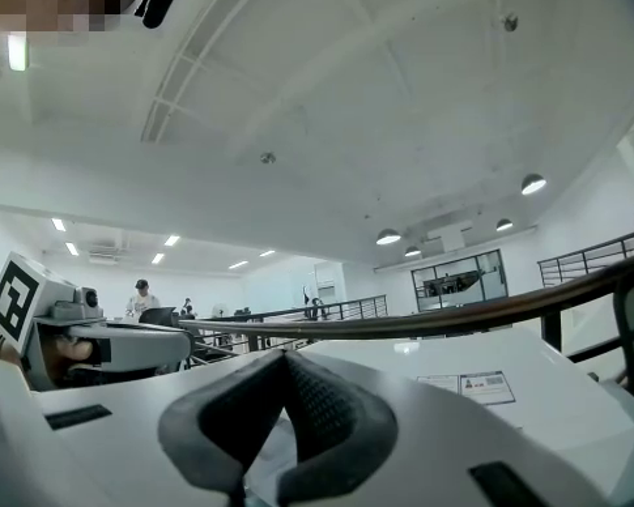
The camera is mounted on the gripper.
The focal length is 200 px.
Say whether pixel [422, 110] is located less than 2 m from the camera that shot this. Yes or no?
no
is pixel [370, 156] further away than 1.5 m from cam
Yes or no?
yes
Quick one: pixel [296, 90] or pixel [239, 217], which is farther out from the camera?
pixel [239, 217]
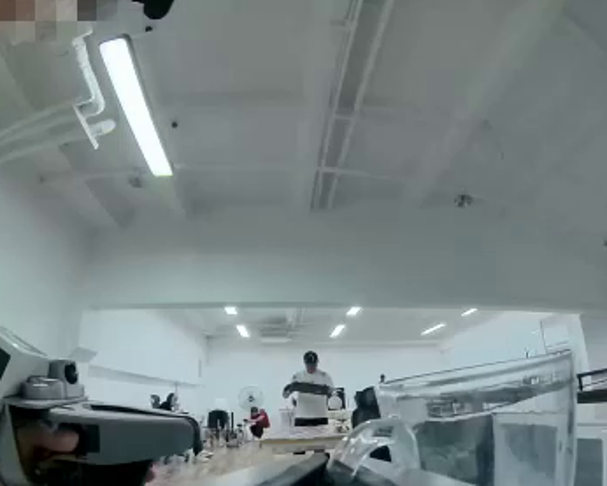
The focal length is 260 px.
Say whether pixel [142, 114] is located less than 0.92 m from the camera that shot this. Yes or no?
no
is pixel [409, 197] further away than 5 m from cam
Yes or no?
no
